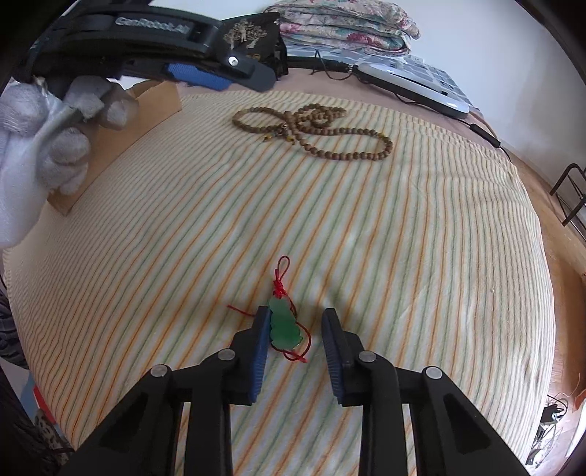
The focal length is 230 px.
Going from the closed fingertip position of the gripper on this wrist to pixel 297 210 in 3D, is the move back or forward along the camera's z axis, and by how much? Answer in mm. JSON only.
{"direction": "forward", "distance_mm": 27}

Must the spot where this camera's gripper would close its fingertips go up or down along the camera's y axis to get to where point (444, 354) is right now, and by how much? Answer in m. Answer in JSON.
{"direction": "down", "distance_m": 0.023}

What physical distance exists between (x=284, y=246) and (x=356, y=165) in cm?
10.3

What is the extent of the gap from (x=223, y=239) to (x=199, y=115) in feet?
0.750

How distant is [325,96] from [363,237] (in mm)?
250

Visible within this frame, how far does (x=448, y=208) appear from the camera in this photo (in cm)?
15.8

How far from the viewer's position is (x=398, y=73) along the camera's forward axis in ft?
1.237

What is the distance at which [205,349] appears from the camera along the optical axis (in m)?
0.109

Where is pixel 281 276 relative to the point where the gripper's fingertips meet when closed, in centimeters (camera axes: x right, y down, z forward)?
(-0.9, -2.3, 0.3)

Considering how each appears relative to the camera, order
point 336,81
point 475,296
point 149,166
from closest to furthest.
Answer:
point 475,296, point 149,166, point 336,81

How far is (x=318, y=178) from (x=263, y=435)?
0.586 feet

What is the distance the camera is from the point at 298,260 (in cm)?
13.7

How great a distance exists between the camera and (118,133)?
197 millimetres

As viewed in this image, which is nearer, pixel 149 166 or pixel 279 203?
pixel 279 203

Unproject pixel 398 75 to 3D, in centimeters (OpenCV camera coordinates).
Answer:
(25.2, -43.6, 37.9)

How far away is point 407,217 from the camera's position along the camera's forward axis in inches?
5.98

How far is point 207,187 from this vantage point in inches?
6.72

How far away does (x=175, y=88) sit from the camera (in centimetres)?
23.8

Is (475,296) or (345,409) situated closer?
(345,409)

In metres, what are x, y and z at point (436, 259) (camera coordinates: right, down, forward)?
(0.098, 0.003, 0.135)

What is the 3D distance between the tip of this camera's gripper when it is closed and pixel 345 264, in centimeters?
4.3

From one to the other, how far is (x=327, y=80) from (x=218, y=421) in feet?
1.577

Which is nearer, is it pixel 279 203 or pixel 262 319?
pixel 262 319

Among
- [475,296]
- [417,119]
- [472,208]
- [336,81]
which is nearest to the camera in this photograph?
[475,296]

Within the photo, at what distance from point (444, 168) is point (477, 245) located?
93mm

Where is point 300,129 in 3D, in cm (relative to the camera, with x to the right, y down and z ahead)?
(0.5, -13.0, 21.0)

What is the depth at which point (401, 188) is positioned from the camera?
0.167 m
